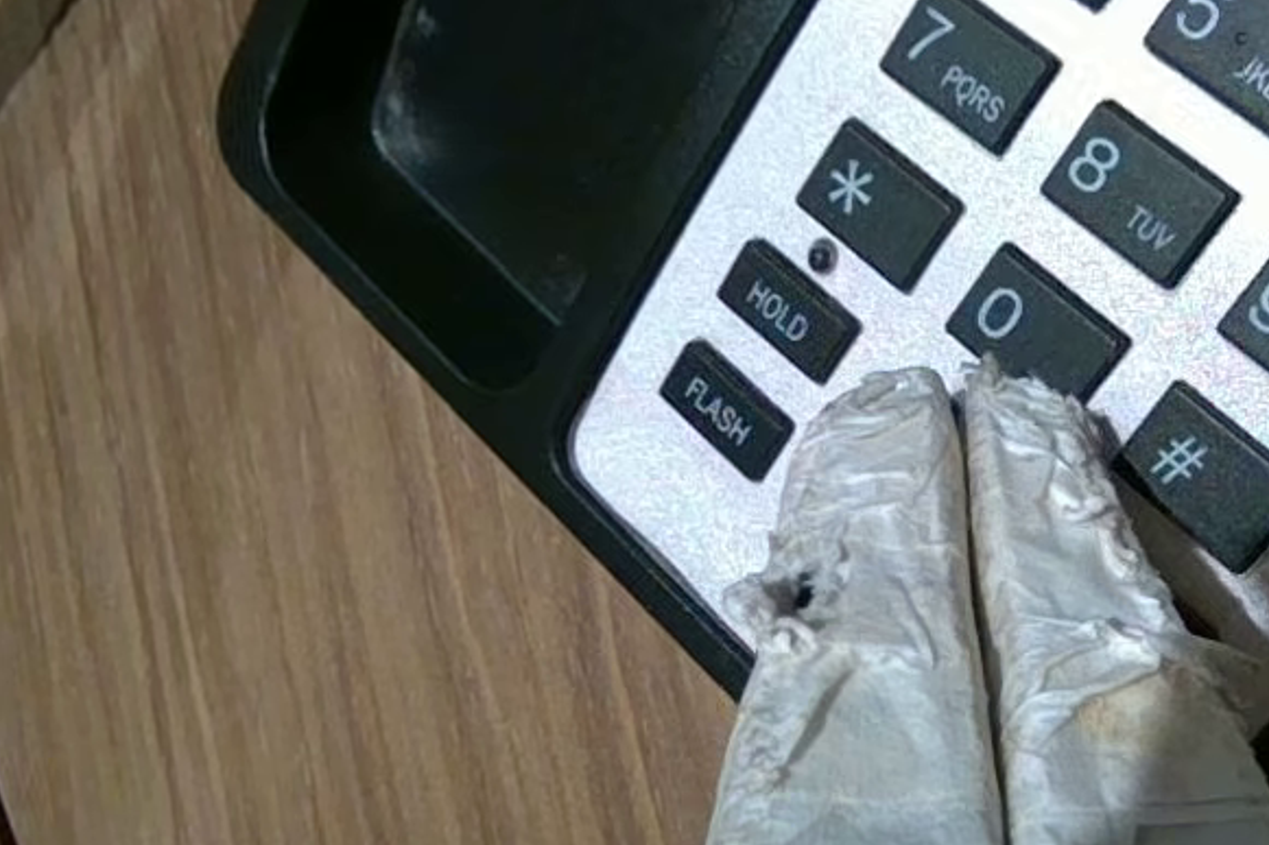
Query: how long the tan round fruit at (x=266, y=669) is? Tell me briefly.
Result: This photo doesn't show any tan round fruit.
